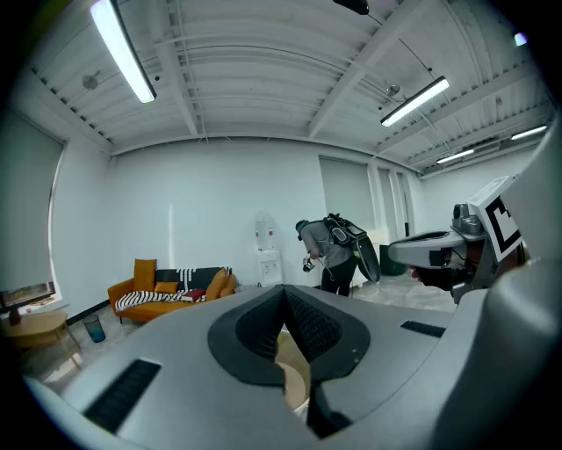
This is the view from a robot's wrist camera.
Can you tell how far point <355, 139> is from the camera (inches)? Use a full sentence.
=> The distance between the lens and point <355, 139> is 96.1in.
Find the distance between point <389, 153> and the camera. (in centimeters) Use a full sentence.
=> The depth of point <389, 153> is 282.3cm.
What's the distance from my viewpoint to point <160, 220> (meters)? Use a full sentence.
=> The range from the camera to point <160, 220> is 1.636m.
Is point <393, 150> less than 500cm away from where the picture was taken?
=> yes
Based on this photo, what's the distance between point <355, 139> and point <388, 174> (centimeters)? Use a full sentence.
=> The straight-line distance between point <355, 139> and point <388, 174> is 181.1cm.
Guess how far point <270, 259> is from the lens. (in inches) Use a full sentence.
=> Point <270, 259> sits 68.5in from the camera.
